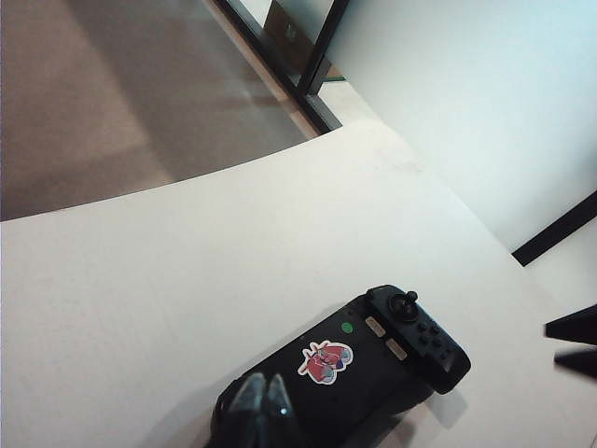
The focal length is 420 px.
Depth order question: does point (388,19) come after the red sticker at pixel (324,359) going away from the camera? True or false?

true

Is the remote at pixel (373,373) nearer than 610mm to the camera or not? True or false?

true

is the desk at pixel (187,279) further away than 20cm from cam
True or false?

true

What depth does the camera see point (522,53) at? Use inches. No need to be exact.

43in

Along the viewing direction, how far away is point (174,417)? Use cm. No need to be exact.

30cm

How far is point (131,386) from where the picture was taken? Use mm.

304mm

